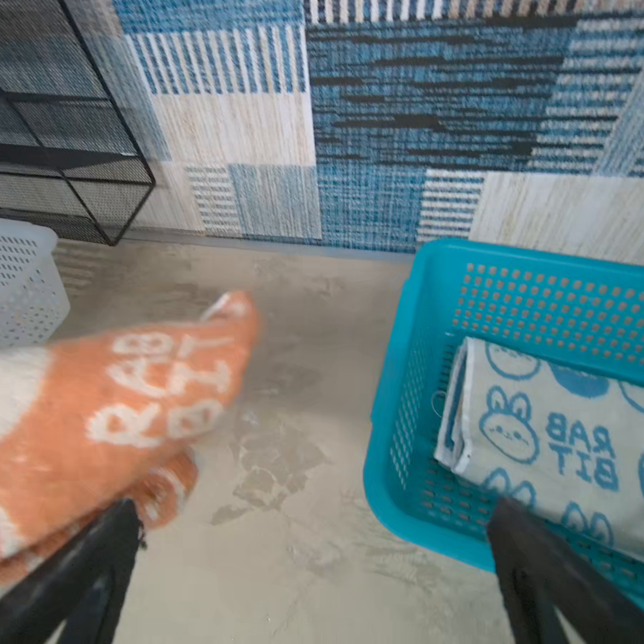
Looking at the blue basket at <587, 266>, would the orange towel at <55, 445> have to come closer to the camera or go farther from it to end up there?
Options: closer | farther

farther

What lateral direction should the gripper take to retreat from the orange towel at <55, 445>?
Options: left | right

right

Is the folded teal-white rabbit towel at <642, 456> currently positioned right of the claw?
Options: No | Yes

Yes

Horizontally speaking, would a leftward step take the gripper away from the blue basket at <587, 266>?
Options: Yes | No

Yes

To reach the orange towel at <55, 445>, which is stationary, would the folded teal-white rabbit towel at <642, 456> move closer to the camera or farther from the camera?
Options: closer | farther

closer

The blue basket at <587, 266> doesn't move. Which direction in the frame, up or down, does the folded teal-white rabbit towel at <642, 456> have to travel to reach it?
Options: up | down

up

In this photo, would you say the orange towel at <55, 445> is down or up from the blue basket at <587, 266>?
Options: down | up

down

